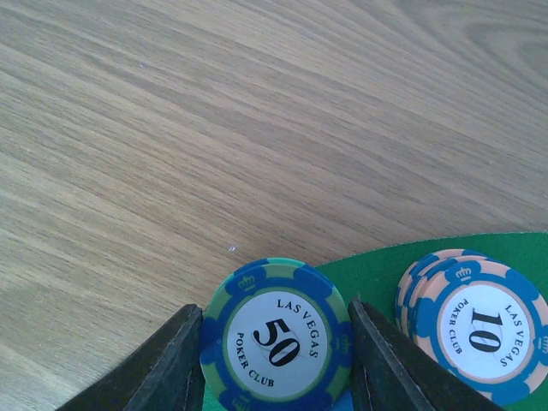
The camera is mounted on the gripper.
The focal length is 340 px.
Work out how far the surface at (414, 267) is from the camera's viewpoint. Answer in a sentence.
From the viewpoint of this photo, the surface at (414, 267) is 10.9 centimetres away.

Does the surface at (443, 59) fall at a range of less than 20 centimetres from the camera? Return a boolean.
True

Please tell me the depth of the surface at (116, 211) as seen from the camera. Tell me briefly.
The surface at (116, 211) is at a depth of 11.9 centimetres.

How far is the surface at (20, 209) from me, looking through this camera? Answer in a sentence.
Looking through the camera, the surface at (20, 209) is about 12.0 centimetres away.

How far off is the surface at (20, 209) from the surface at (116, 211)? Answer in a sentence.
The 3D distance between the surface at (116, 211) and the surface at (20, 209) comes to 3.5 centimetres.

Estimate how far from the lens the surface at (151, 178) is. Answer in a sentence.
From the lens, the surface at (151, 178) is about 12.1 centimetres away.

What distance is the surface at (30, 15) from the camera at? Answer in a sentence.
Measured from the camera, the surface at (30, 15) is 13.2 centimetres away.

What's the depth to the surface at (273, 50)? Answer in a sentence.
The surface at (273, 50) lies at roughly 13.0 centimetres from the camera.

